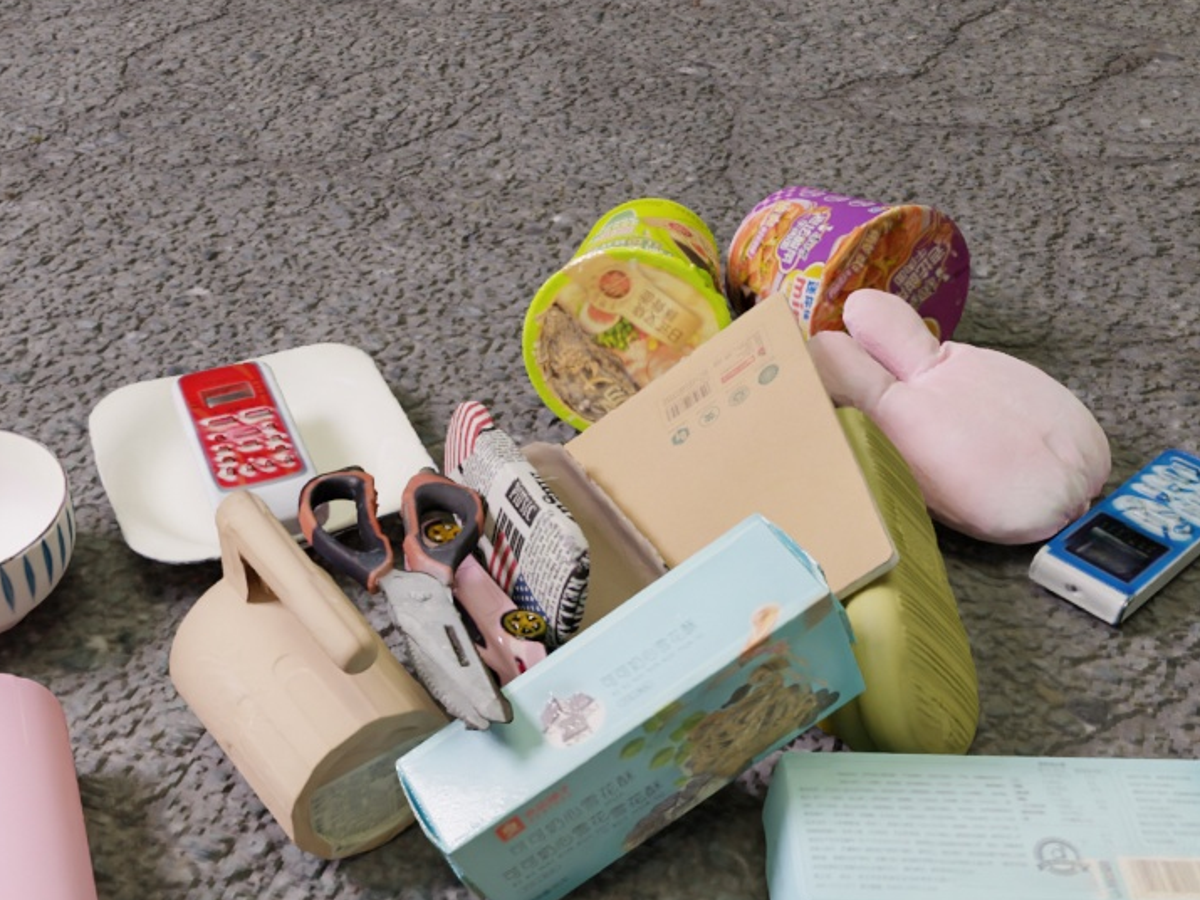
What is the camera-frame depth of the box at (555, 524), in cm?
72.3
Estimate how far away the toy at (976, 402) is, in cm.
77.6
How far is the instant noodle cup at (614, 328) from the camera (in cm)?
85.5
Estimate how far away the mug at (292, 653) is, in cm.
63.1
